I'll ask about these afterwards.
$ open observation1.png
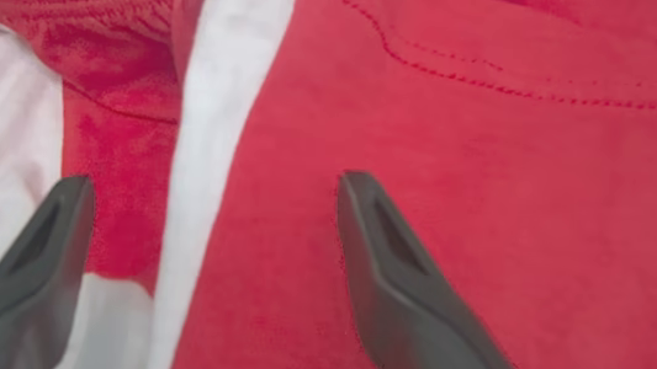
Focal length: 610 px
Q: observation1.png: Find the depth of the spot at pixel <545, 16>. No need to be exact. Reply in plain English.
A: That's 6 inches.
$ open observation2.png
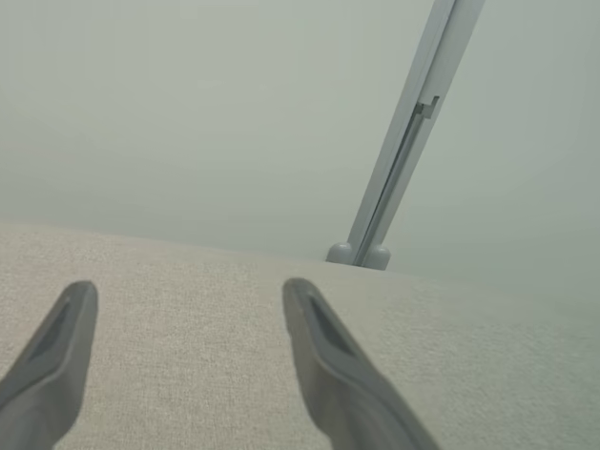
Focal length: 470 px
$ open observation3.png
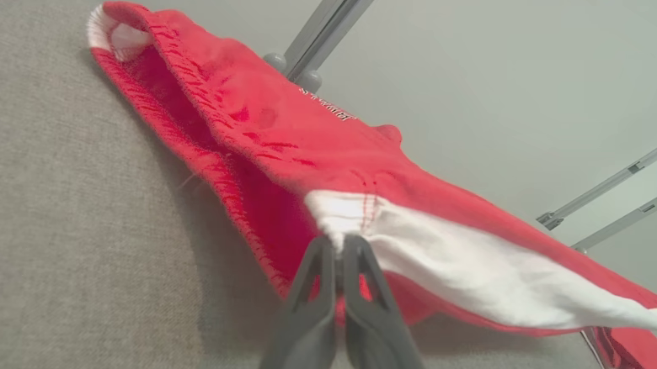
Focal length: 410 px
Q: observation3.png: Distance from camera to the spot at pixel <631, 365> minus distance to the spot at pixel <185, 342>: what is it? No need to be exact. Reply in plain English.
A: Something like 8 inches.
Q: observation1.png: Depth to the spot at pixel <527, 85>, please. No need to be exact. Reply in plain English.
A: The depth is 6 inches.
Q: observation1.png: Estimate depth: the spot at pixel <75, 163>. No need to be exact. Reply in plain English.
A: The depth is 6 inches.
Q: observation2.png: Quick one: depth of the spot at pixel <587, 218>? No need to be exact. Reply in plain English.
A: Maybe 36 inches.
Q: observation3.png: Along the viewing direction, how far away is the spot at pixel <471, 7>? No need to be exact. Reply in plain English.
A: Close to 26 inches.
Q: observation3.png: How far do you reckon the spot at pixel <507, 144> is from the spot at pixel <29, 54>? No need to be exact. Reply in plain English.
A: Around 37 inches.
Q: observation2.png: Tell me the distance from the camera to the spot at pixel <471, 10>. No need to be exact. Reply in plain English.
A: I'd say 27 inches.
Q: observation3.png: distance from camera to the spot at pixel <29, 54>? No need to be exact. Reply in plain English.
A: That's 7 inches.
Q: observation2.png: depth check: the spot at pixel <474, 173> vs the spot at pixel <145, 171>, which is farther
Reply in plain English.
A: The spot at pixel <474, 173> is deeper.
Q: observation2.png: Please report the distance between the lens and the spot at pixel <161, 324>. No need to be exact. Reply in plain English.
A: Maybe 12 inches.
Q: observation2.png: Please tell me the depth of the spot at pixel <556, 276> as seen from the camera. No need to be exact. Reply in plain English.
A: The spot at pixel <556, 276> sits about 38 inches away.
